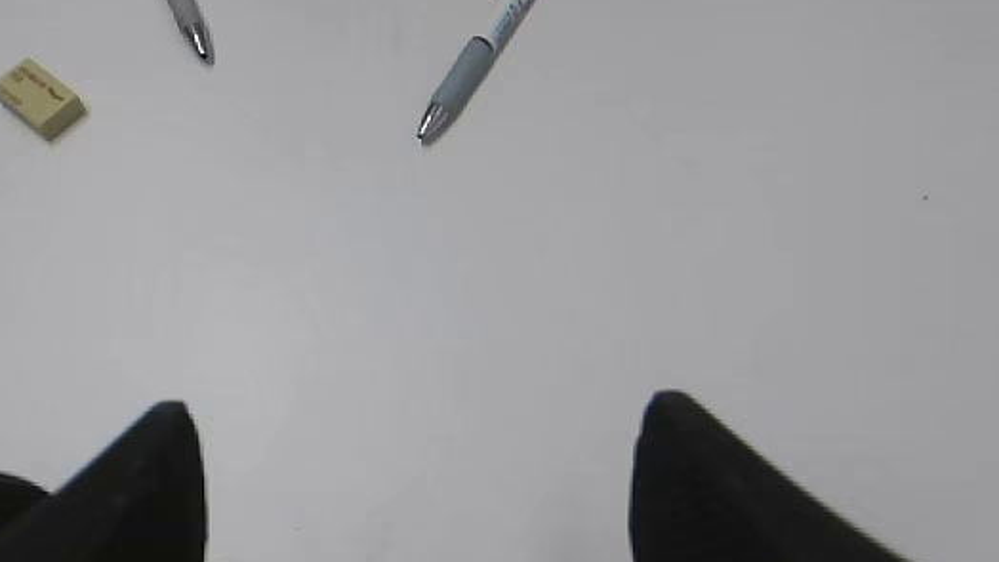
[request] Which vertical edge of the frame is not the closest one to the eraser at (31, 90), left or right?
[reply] right
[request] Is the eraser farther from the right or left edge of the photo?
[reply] right
